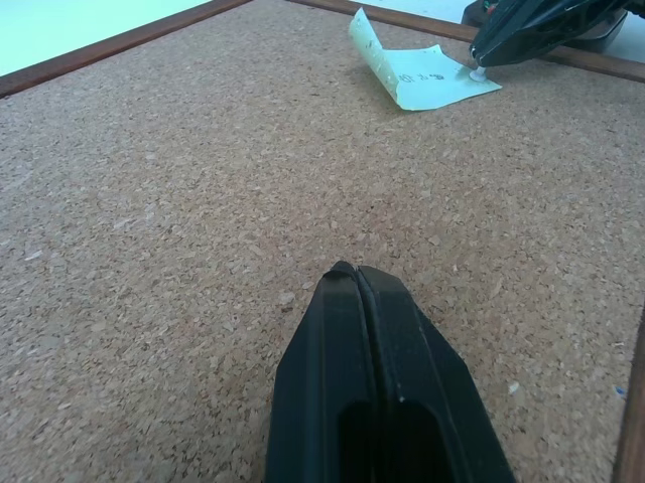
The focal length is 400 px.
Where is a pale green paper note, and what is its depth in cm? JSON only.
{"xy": [421, 79], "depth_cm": 19.2}
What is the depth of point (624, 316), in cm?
10.3
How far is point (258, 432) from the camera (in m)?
0.08
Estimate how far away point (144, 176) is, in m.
0.14
